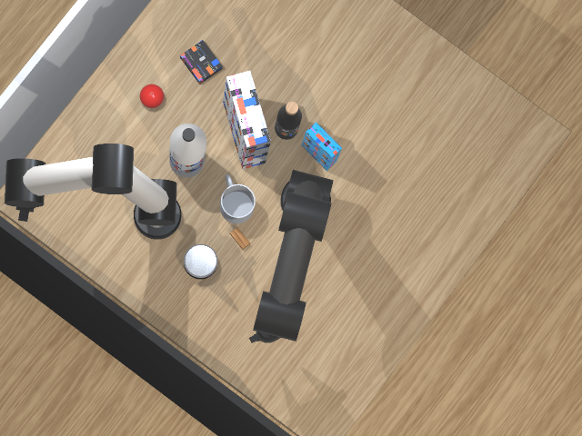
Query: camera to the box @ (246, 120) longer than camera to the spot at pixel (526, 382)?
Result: No
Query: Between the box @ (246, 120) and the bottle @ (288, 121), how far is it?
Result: I get 0.15 meters.
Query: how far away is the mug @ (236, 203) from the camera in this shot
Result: 5.48 meters from the camera.
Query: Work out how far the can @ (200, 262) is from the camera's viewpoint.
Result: I'd estimate 5.41 meters.
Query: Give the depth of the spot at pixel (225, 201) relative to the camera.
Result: That's 5.48 meters.
